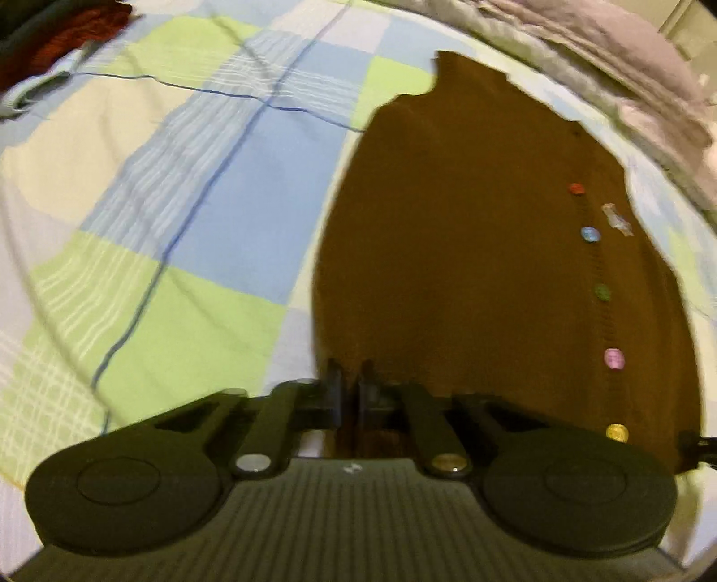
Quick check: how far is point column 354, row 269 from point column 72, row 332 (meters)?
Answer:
0.16 m
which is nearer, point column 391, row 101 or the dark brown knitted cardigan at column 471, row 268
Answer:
the dark brown knitted cardigan at column 471, row 268
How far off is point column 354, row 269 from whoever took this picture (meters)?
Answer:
0.19 m
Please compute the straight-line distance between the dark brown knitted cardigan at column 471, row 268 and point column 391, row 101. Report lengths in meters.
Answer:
0.18 m
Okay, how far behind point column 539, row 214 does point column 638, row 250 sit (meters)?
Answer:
0.05 m
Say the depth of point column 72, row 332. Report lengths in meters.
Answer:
0.13 m
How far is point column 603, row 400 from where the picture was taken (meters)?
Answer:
0.19 m
